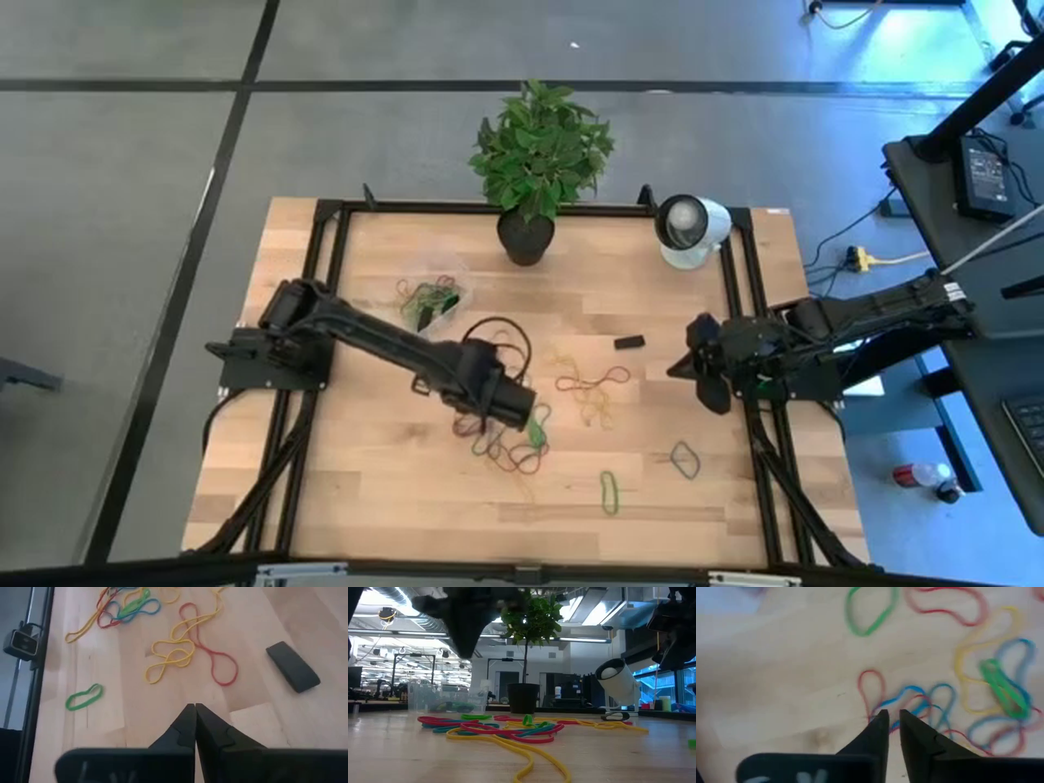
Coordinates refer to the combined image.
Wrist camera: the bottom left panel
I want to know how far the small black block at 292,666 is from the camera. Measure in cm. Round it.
18 cm
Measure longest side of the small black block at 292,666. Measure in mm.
60 mm
